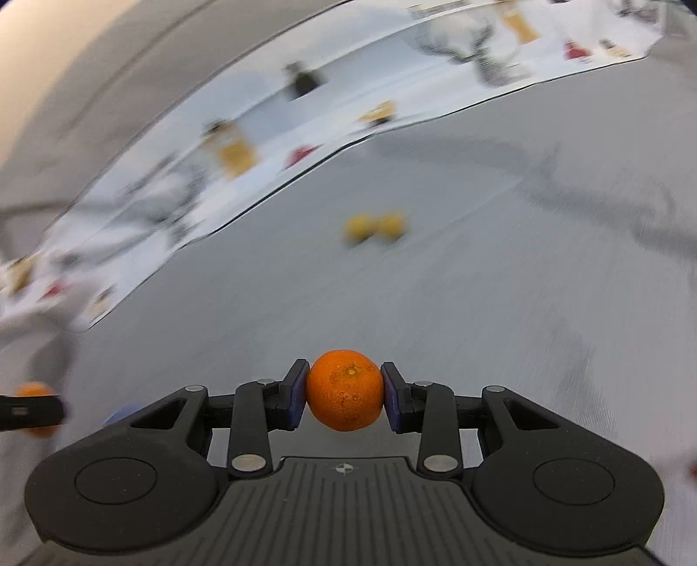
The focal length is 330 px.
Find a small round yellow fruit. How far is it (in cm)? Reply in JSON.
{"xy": [361, 227], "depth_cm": 32.0}
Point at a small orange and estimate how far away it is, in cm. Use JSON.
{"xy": [344, 392], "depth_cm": 11.3}
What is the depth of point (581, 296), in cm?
19.4
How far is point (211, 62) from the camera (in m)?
0.396
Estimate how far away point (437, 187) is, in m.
0.322
